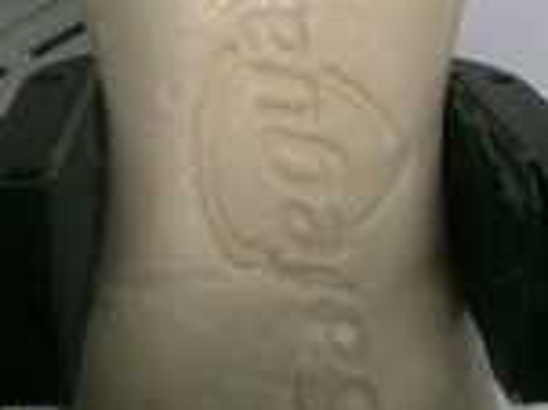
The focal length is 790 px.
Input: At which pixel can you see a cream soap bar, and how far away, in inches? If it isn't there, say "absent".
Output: [274, 154], 3.1 inches
